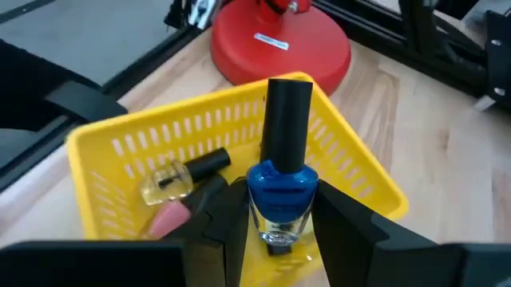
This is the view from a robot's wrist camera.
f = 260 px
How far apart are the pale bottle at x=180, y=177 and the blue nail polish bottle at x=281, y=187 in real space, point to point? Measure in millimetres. Approximately 101 millimetres.
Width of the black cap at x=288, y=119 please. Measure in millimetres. Approximately 16 millimetres.
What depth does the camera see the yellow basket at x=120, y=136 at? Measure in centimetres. Approximately 14.6 centimetres.
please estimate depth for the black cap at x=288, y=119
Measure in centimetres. Approximately 8.9 centimetres.
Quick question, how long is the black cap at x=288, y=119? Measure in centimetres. Approximately 3.2 centimetres.
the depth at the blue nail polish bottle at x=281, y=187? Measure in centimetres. Approximately 9.0 centimetres.
